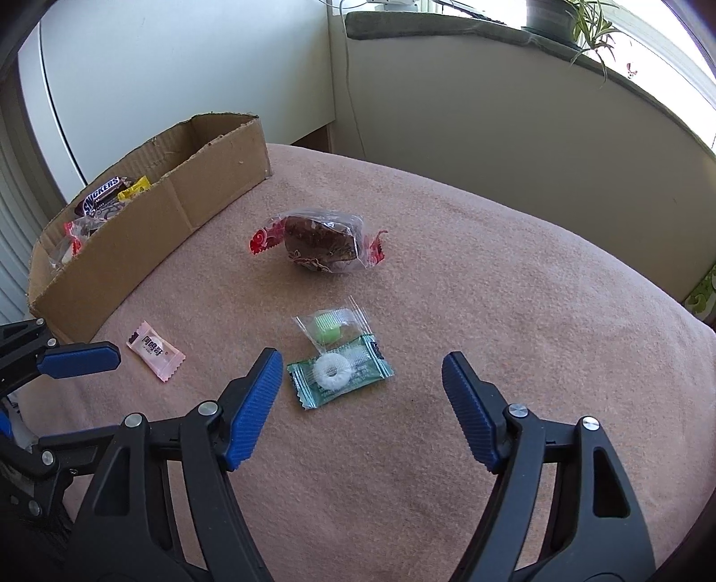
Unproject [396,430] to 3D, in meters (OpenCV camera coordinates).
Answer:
(0.017, 0.067, 0.113)

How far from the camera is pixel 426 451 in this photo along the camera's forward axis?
4.14 inches

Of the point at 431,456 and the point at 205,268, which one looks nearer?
the point at 431,456

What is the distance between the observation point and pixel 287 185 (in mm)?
231

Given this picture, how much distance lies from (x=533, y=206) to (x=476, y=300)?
0.55 metres

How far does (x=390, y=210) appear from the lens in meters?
0.21

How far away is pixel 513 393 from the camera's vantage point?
11.7 centimetres

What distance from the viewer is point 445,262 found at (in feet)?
0.56

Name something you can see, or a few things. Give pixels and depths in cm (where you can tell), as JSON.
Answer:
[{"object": "white ring", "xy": [339, 376]}, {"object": "cardboard box", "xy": [188, 197], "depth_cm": 17.6}, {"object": "green candy", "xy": [329, 329], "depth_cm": 13.0}, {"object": "pink sachet", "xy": [155, 351], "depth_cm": 13.3}, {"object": "white cabinet", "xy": [178, 67]}]

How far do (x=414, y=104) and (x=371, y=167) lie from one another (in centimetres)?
42.2

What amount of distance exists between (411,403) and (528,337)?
0.08m

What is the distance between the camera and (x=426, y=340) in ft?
0.46

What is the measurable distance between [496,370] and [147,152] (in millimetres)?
407

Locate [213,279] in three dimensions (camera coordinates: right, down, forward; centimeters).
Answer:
(-10.0, -0.3, 17.1)

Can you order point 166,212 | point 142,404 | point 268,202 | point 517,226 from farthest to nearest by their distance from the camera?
point 268,202, point 517,226, point 166,212, point 142,404

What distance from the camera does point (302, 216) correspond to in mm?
147

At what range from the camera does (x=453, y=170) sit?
1.963 ft

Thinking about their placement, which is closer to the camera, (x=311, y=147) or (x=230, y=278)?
(x=230, y=278)
